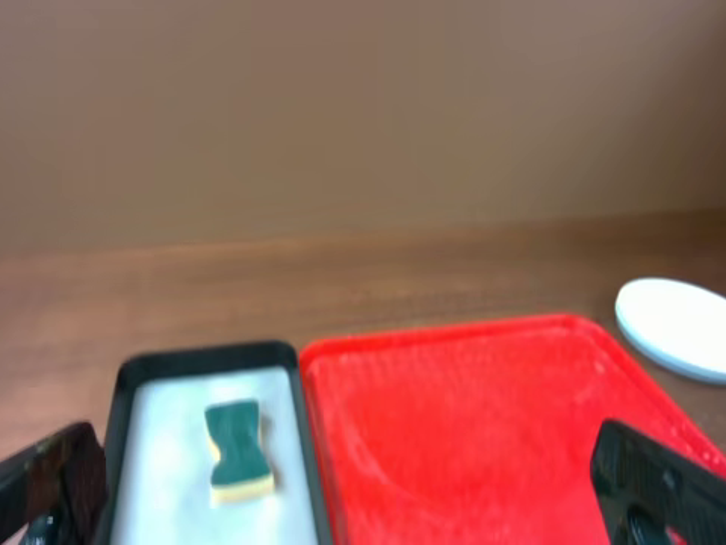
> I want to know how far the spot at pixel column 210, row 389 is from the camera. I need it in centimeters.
52.9 cm.
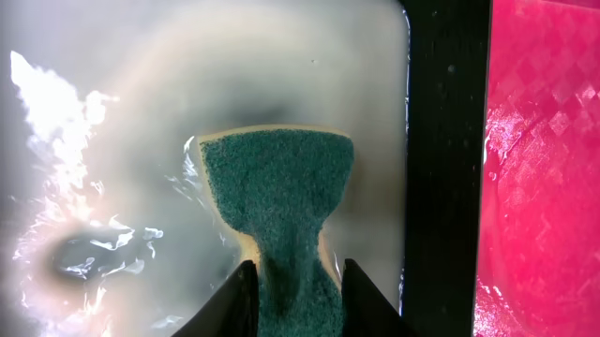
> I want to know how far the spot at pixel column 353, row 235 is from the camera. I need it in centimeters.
14.2 cm.
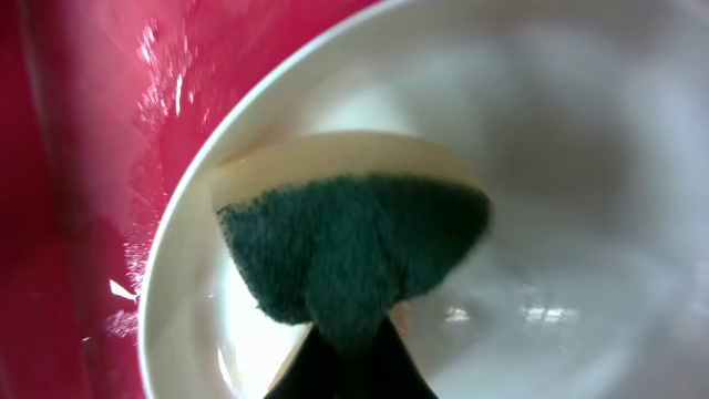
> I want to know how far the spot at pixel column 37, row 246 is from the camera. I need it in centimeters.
9.2 cm.
